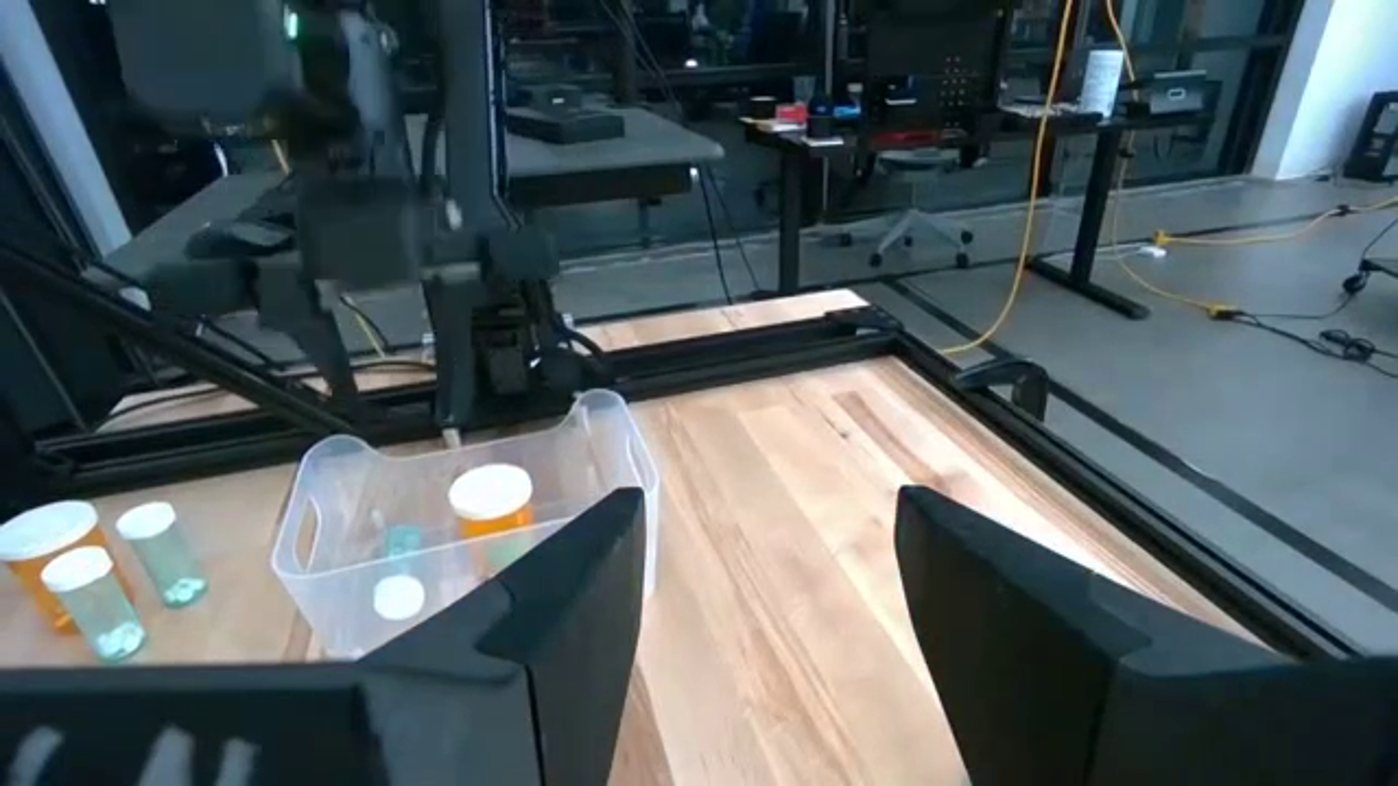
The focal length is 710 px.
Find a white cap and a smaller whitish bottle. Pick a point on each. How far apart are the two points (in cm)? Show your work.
White cap: pixel (492, 490), depth ≈ 40.0 cm
Smaller whitish bottle: pixel (147, 531), depth ≈ 39.5 cm
Offset across the image ≈ 19.7 cm
Depth offset = 40.0 − 39.5 = 0.5 cm
Total distance = √(offset across the image² + depth offset²) = √(19.7² + 0.5²) = 19.7 cm
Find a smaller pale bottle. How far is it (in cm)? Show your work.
Location: (79, 579)
Edge pixels: (65, 553), (135, 649)
Apparent size = √((135 − 65)² + (649 − 553)²) = 119 px
Physical size ≈ 6.4 cm
Distance = focal length × physical size / apparent size = 710 × 6.4 / 119 = 38.2 cm
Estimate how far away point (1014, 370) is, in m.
0.59
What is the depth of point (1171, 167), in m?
4.71
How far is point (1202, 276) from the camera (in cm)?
325.0
